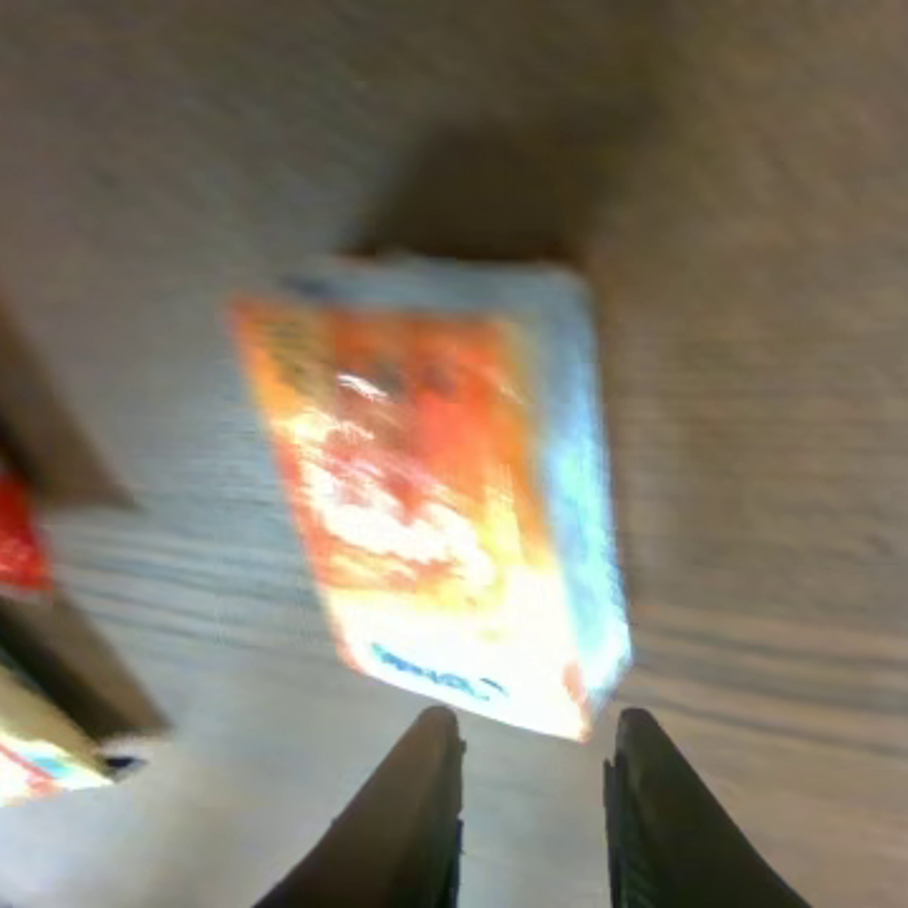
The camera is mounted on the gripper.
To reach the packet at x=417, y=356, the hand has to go left.
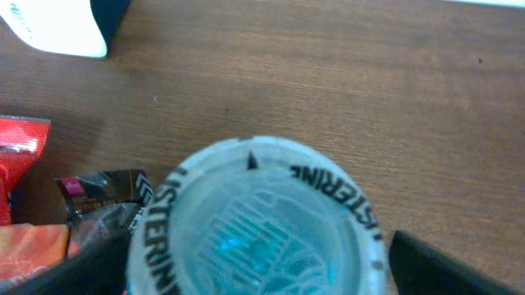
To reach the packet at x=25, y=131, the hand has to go left.
